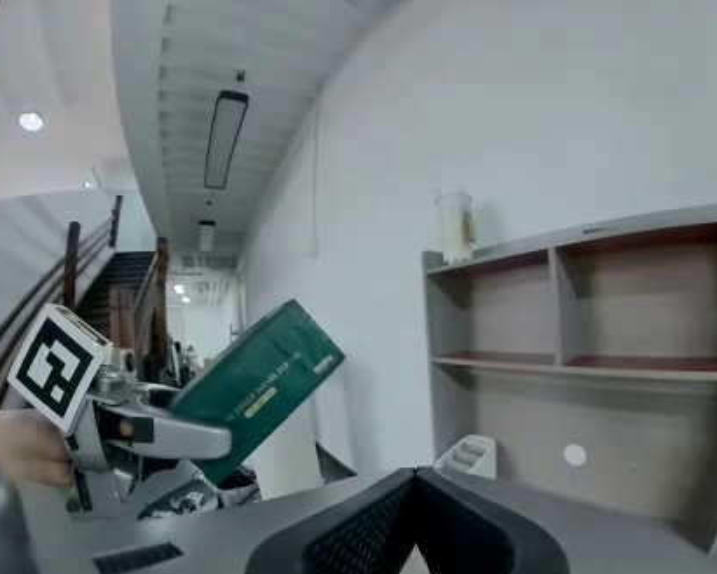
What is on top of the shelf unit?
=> A pale, translucent cup-like container
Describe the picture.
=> A hand-held gripper grasps a green box above a grey desk with a mostly empty shelf unit, in a white-walled room with a staircase in the background.
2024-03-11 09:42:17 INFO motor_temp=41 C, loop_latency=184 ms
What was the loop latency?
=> The loop latency was 184 ms.
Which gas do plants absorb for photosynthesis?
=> Plants absorb carbon dioxide for photosynthesis.
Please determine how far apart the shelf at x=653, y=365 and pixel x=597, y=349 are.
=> 5.7 in.
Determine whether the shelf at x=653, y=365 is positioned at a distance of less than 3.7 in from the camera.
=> Nope.
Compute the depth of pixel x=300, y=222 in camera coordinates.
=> 74.0 in.
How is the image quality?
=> The image is fairly soft and slightly hazy, with wide-angle distortion.
